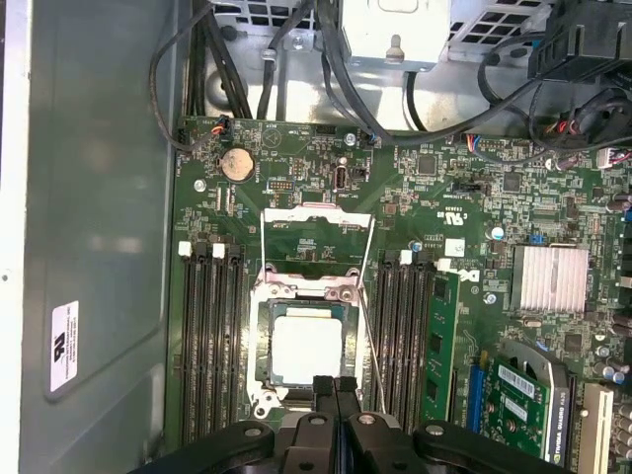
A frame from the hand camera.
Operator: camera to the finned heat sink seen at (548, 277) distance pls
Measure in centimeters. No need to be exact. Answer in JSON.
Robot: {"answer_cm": 25}
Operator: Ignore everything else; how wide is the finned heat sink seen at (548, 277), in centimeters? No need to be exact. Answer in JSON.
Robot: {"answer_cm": 5}
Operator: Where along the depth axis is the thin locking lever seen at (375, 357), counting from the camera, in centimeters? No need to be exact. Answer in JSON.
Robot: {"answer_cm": 26}
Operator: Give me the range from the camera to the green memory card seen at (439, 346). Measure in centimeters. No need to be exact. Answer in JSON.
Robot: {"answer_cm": 24}
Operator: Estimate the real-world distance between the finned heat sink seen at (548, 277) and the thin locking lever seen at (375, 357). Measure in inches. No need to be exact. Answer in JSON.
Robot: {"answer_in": 5}
